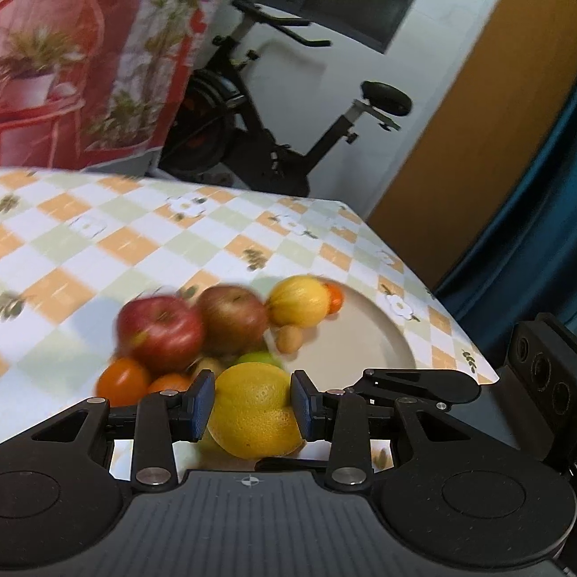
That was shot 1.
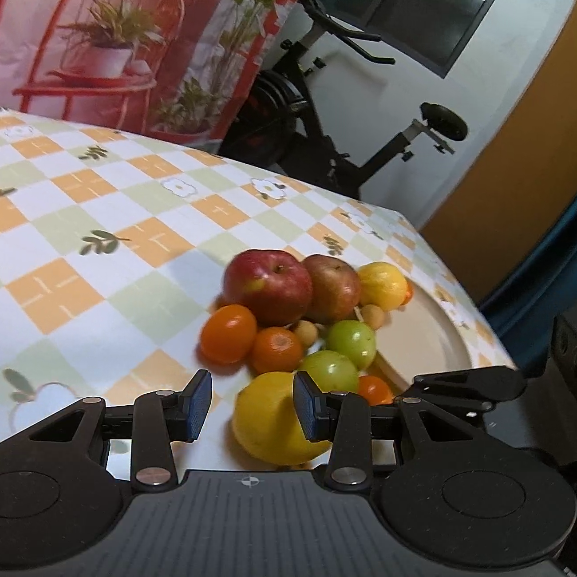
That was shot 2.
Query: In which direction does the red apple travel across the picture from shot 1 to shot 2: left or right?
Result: right
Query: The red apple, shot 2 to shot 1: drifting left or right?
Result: left
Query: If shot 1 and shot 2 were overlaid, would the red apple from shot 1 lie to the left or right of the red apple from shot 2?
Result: left
